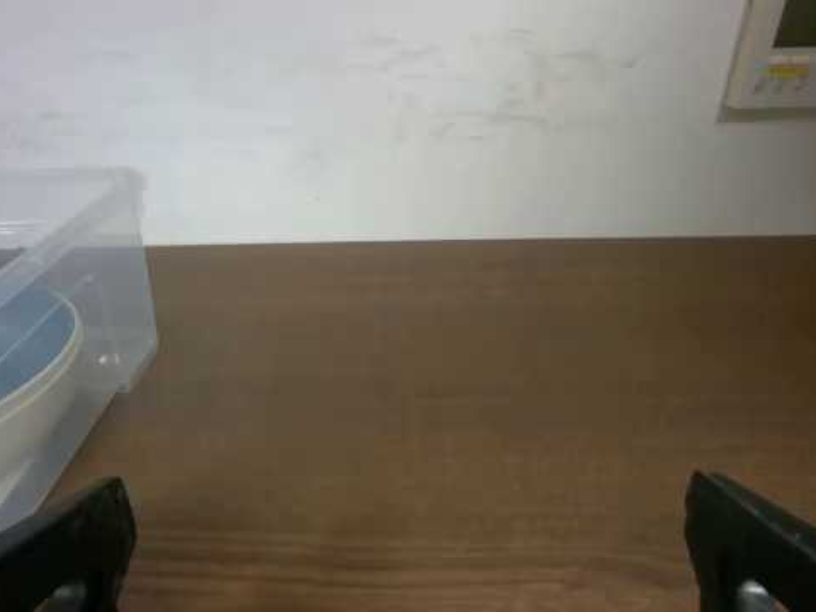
| left or right from the fingertips to the container seen at (5, 320) | left |
| forward TCP travel left to the container seen at (5, 320) (meters) | 0.154 |
